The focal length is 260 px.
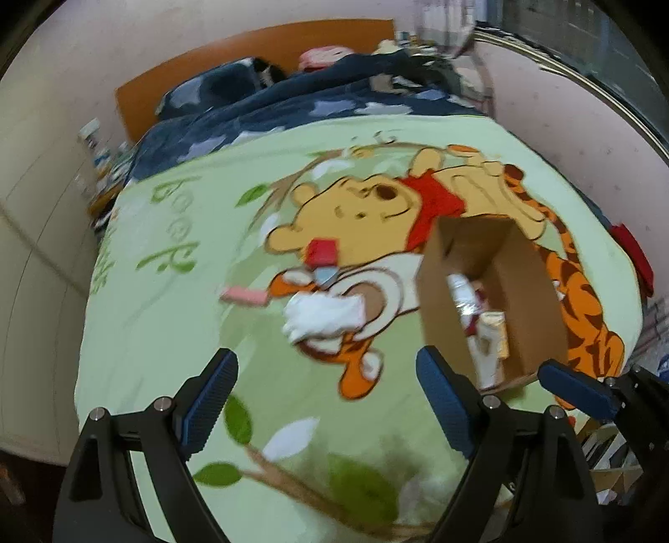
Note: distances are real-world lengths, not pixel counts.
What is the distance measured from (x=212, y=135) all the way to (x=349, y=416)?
1122 millimetres

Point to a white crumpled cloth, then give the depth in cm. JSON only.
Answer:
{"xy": [322, 314], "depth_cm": 39.2}

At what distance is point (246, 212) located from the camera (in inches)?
22.97

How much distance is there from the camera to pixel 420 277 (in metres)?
0.409

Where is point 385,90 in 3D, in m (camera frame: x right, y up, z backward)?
(0.302, 0.999, -1.064)

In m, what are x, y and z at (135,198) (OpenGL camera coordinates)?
(-0.694, 0.293, -0.706)

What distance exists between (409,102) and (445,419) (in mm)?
1273

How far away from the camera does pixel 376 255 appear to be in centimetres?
48.3

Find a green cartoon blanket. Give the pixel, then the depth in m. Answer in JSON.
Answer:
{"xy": [167, 318], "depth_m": 0.446}

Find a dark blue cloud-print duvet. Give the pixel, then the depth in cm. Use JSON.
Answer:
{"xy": [272, 113], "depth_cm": 92.1}

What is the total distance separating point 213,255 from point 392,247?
0.375 m

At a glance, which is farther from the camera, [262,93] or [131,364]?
[262,93]

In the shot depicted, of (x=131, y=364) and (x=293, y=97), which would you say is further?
(x=293, y=97)

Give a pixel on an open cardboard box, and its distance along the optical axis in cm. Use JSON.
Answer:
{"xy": [518, 292], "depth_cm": 31.9}

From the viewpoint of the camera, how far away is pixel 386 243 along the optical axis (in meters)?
0.494

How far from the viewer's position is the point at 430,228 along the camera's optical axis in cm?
50.5

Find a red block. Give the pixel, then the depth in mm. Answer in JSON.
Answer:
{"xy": [322, 251], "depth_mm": 463}

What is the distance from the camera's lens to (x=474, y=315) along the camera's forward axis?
0.350 m

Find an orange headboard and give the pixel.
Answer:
(251, 53)

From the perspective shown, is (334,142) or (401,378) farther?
(334,142)

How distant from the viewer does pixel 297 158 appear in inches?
26.77

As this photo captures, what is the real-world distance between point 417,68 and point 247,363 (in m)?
1.635

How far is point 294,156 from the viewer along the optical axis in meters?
0.692
